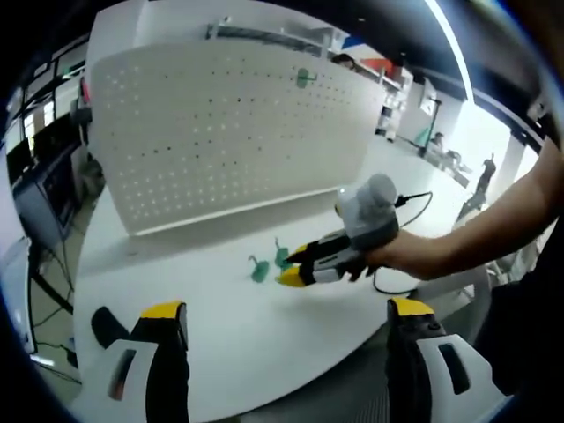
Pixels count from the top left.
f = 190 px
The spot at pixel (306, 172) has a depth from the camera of 0.480 m.
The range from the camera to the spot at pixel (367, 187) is 0.175 m.
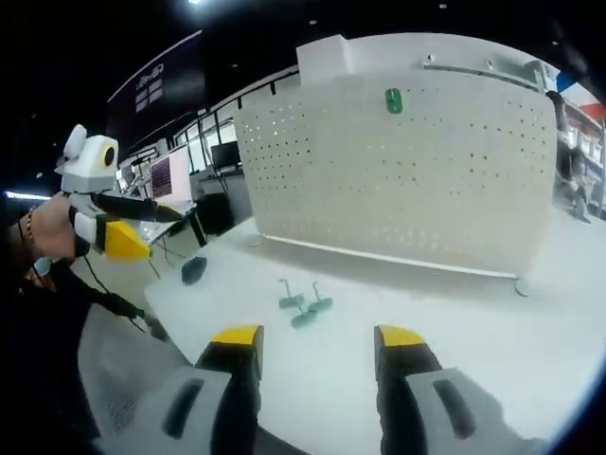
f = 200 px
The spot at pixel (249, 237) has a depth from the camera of 0.604 m.
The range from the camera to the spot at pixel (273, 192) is 0.484 m.
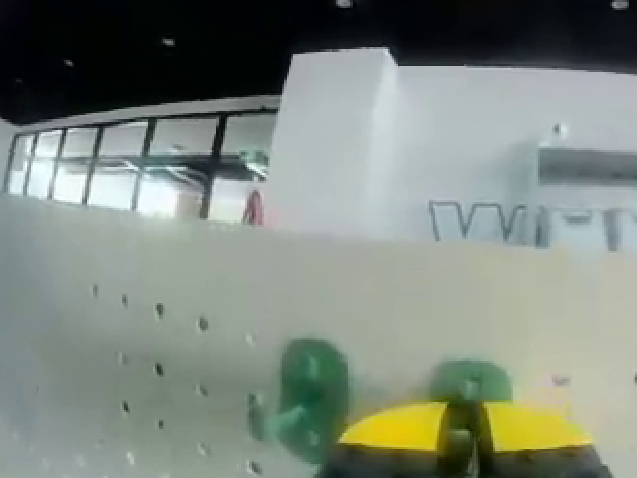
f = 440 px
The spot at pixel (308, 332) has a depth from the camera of 0.142 m.
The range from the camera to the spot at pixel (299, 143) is 2.833 m.
